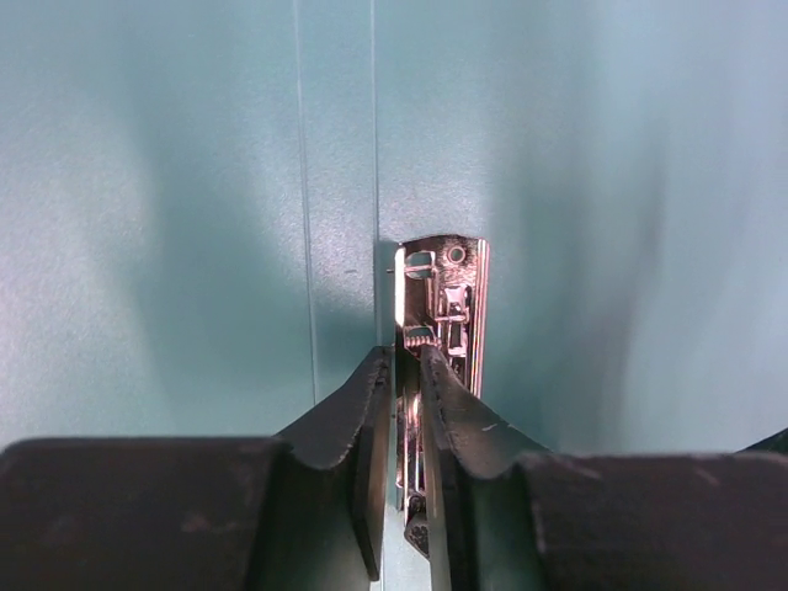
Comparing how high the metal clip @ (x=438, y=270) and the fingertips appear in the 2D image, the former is higher.
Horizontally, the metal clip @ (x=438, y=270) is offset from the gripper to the right.
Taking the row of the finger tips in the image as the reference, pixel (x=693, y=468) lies below it.
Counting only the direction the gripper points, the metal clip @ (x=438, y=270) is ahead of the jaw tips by 1.4 cm.
